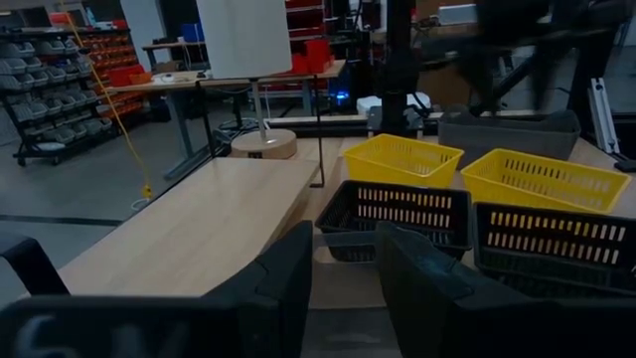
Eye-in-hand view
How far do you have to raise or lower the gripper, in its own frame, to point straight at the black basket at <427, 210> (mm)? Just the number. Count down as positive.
116

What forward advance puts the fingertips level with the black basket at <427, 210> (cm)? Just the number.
27.2

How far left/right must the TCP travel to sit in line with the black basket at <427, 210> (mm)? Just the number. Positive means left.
-124

